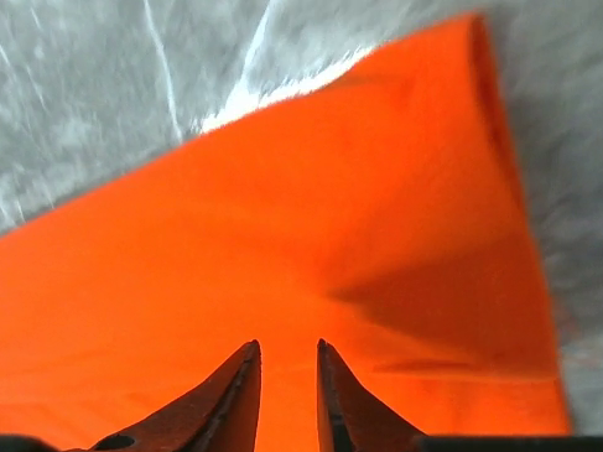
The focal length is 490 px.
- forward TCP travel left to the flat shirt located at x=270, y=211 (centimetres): 4.4
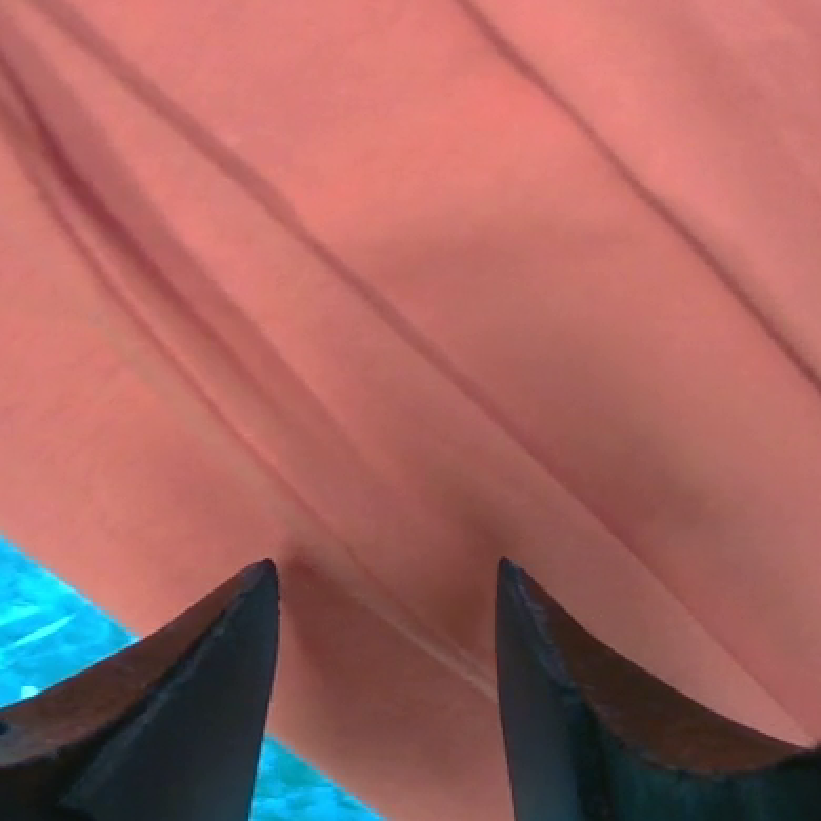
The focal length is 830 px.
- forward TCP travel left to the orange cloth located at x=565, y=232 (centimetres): 3.9
